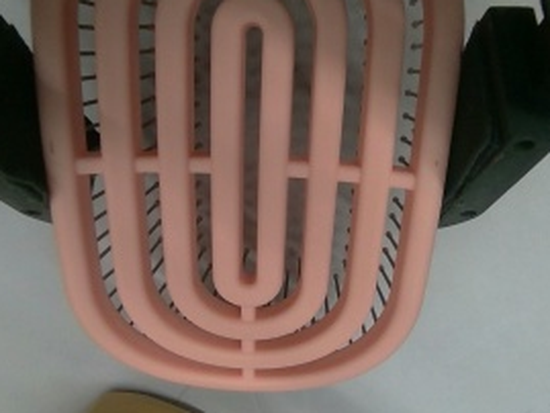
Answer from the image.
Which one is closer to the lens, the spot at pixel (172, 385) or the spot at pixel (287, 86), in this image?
spot at pixel (287, 86)
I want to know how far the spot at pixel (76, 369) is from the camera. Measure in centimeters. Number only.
13.8
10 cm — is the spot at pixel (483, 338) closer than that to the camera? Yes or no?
no
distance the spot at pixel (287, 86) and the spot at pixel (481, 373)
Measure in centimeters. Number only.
11.9
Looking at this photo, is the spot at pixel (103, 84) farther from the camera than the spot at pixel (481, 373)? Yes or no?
no
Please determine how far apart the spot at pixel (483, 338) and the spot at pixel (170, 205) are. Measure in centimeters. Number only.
10.9
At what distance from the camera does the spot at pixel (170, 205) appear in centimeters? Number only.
7.8
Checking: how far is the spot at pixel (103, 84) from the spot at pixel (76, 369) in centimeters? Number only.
10.2
